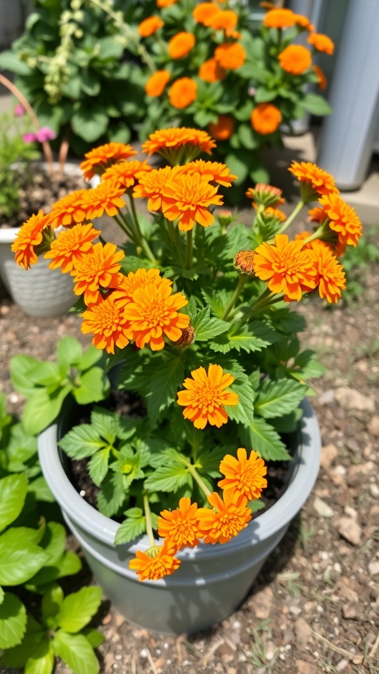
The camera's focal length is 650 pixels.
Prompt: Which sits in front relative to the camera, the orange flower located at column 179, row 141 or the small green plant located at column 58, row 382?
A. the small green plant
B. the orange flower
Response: B.

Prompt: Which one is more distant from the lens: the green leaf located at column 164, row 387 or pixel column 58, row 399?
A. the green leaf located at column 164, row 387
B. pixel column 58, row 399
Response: B.

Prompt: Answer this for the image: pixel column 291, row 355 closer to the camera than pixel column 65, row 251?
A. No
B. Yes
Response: A.

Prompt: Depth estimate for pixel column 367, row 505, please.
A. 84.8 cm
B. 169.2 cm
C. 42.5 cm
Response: A.

